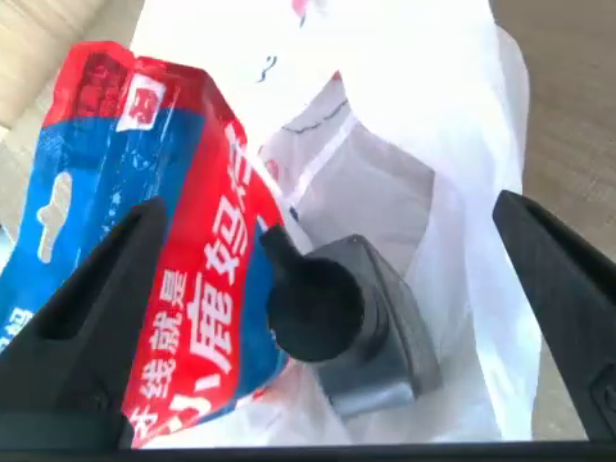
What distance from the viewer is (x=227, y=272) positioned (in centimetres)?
18.2

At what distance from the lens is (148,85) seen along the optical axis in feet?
0.490

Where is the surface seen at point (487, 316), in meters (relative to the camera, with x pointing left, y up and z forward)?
(-0.079, -0.038, 0.186)

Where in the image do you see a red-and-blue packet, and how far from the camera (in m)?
(190, 289), 0.159 m

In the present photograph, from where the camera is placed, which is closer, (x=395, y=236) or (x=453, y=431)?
(x=453, y=431)

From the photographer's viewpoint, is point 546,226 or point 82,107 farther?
point 82,107

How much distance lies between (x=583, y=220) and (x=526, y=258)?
0.491ft

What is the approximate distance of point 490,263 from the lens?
0.192 meters

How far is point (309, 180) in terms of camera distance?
0.278m

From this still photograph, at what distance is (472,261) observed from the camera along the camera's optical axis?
0.657 feet

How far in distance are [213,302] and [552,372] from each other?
0.544 ft

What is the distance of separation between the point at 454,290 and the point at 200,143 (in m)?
0.142

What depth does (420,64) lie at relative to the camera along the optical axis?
8.22 inches

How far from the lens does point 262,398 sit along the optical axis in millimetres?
234

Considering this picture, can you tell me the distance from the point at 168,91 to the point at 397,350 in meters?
0.121

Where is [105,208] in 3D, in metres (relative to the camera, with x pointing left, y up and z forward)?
(0.066, 0.007, 0.135)

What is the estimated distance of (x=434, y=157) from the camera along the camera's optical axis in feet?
0.713

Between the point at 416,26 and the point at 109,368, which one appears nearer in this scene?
the point at 109,368
